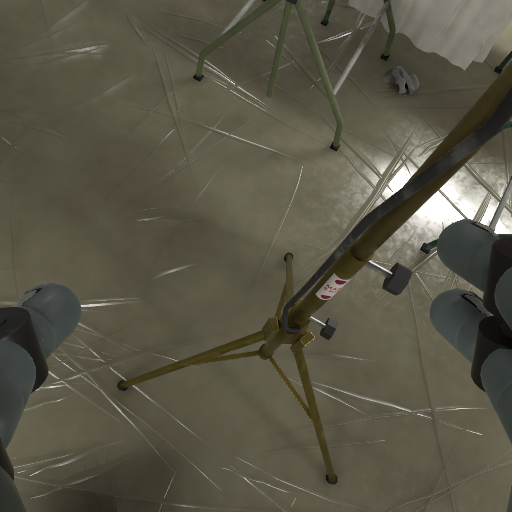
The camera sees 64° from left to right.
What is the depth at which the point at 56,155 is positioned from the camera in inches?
63.05

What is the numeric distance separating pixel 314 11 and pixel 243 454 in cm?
205.9

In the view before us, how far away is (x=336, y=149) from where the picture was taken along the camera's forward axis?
1774mm

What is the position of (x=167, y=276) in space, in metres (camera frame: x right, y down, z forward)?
(-0.316, 0.073, 1.473)

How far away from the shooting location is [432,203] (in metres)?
1.747

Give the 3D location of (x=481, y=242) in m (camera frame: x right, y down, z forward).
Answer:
(0.059, -0.004, 0.107)

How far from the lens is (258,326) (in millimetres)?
1452

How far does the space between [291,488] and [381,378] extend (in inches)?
18.43

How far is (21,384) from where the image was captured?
0.308 ft

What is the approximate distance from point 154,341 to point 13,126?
40.70 inches

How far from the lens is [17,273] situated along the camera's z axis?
1.408 meters

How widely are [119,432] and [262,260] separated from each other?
74.2 centimetres

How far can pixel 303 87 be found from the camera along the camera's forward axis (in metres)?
1.897

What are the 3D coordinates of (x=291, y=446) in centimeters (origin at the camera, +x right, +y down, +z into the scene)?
(11.3, 60.9, 131.9)

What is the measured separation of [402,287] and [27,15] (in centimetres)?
213.4

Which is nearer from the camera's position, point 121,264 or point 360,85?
point 121,264

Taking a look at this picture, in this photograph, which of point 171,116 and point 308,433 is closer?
point 308,433

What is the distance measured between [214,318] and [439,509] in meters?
0.942

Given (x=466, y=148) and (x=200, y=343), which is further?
(x=200, y=343)

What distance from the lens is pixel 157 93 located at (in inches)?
69.93

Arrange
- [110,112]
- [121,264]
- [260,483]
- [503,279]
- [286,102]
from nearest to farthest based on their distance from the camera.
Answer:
[503,279]
[260,483]
[121,264]
[110,112]
[286,102]

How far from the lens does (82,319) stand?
1.382m

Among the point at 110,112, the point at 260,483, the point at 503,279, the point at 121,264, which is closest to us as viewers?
the point at 503,279
